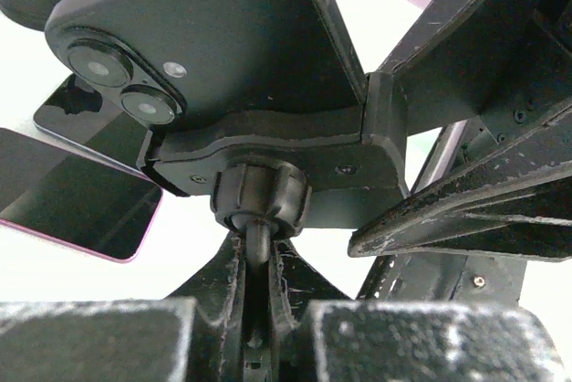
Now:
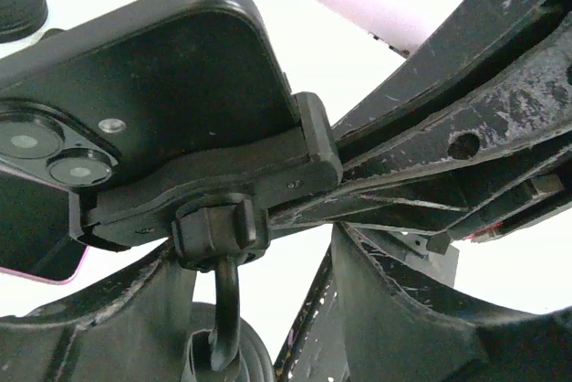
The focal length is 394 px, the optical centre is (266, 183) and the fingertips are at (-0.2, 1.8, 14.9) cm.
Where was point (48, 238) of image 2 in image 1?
[113, 215]
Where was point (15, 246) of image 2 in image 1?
[83, 224]
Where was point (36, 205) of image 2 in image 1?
[102, 186]
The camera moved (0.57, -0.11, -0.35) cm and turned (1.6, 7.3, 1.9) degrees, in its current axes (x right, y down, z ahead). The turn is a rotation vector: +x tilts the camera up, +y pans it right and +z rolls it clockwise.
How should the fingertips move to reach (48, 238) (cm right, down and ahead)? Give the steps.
In image 1: (113, 215)
Lens distortion: small
With the camera's turn undone = (113, 215) rotated by (-1.6, -7.3, -1.9) degrees = (53, 235)
Shift in x = 53 - 48 = 5 px, too small to triangulate
Estimated depth ≈ 28.3 cm
Right of the camera ≈ -15.8 cm
Down from the camera ≈ 4.0 cm
Offset = (right, down, depth) - fingertips = (-15.8, 4.0, 28.3) - (-0.2, 1.8, 14.9) = (-15.6, 2.2, 13.4) cm
Is that point where the fingertips would close? no
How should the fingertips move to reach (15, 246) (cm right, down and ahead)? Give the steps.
In image 1: (83, 224)
Lens distortion: small
With the camera's turn undone = (83, 224) rotated by (-1.6, -7.3, -1.9) degrees = (19, 246)
Shift in x = 19 - 15 = 4 px, too small to triangulate
Estimated depth ≈ 27.2 cm
Right of the camera ≈ -17.5 cm
Down from the camera ≈ 4.4 cm
Offset = (right, down, depth) - fingertips = (-17.5, 4.4, 27.2) - (-0.2, 1.8, 14.9) = (-17.3, 2.6, 12.3) cm
Is that point where the fingertips would close? no
